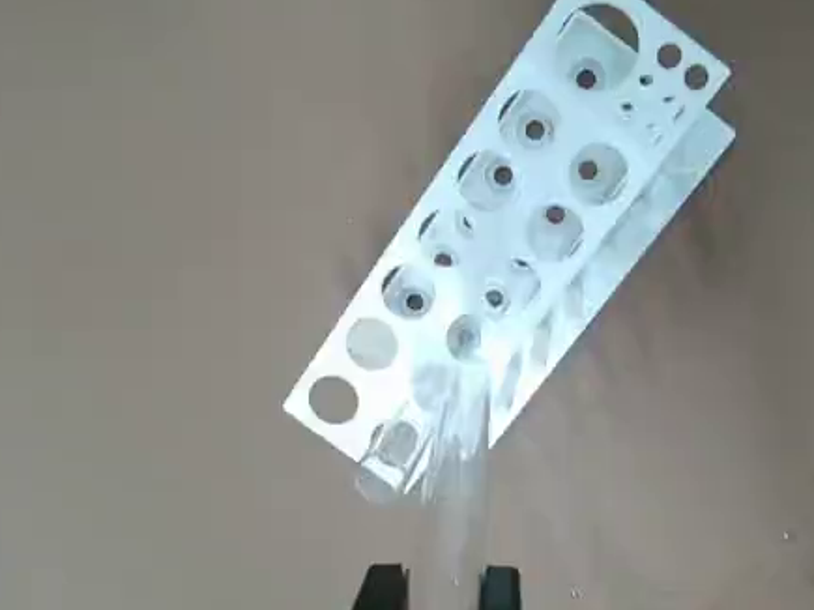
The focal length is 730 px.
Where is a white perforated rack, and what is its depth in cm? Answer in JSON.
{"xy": [511, 219], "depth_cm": 29.2}
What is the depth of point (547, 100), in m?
0.281
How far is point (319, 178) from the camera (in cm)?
39.2
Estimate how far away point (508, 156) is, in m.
0.286
